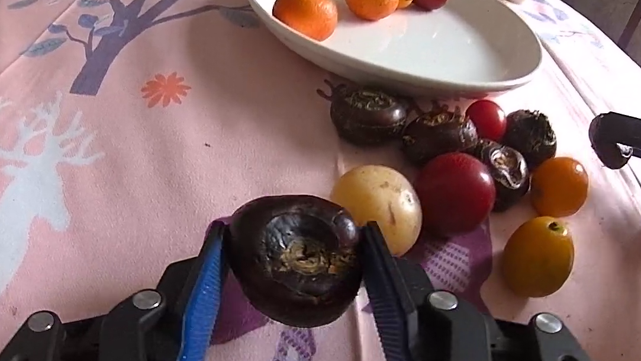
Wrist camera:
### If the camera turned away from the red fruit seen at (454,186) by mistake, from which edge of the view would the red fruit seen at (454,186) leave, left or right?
Right

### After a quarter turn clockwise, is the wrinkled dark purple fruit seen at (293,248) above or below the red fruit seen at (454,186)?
Above

